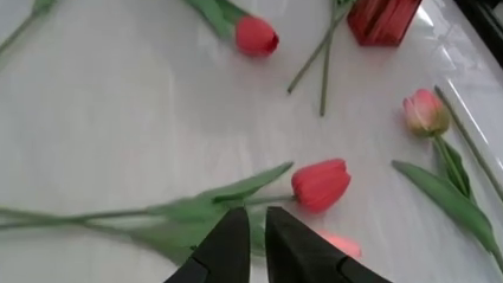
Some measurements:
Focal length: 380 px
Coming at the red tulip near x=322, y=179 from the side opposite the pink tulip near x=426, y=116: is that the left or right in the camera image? left
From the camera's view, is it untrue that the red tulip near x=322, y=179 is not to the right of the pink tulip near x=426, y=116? no
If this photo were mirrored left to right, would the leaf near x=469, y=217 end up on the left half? yes
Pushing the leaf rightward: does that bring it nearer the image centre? no
